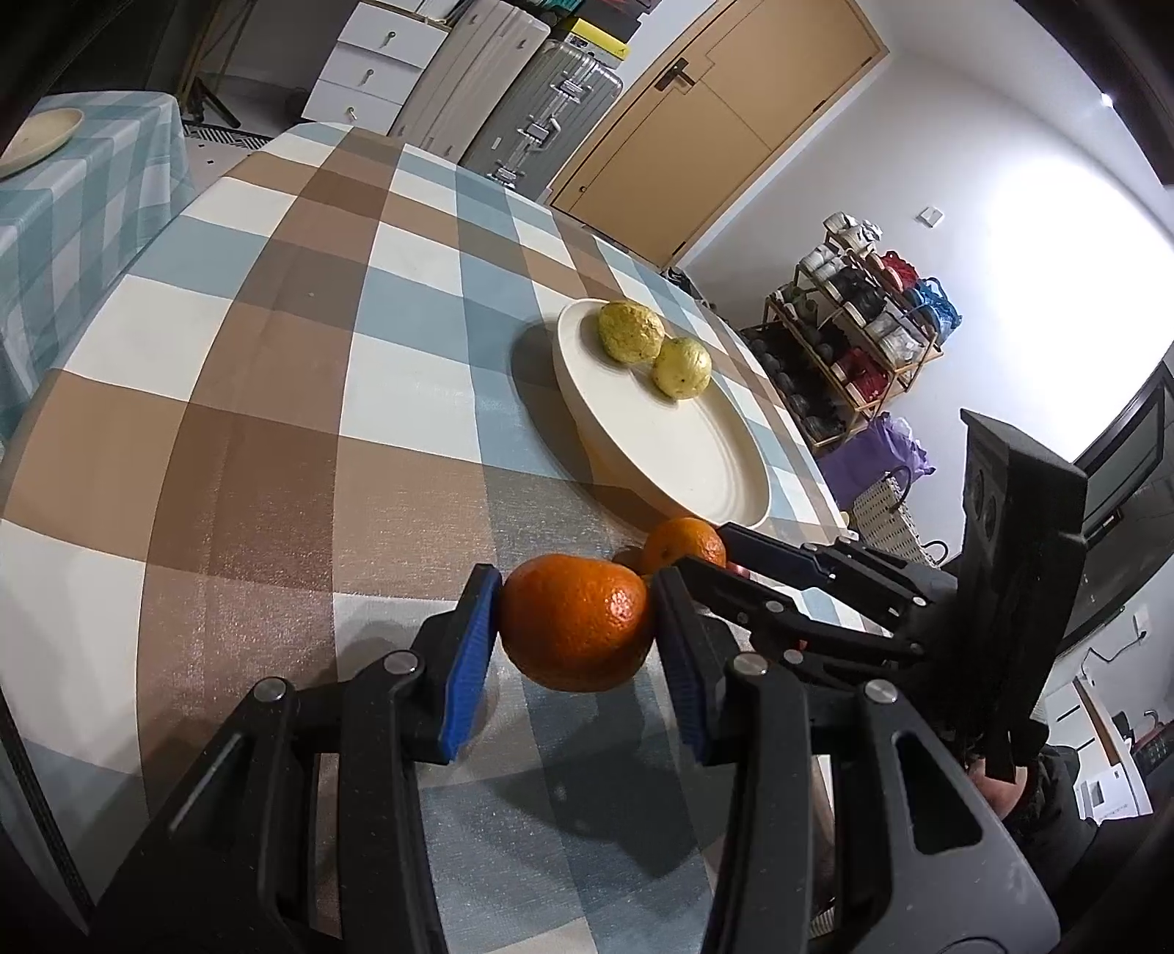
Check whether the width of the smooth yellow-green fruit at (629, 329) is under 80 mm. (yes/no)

yes

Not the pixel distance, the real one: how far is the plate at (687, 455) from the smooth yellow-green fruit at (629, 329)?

97 mm

